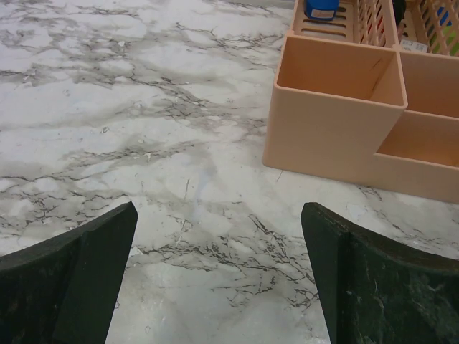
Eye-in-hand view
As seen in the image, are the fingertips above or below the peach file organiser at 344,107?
In the image, the fingertips are below the peach file organiser at 344,107.
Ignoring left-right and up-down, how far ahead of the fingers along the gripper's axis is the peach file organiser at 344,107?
0.066 m or so.
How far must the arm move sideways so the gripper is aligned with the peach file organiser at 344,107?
Looks like 0.081 m to the right.
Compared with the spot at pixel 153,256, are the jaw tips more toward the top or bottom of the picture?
The jaw tips are nearer the top of the picture than the spot at pixel 153,256.
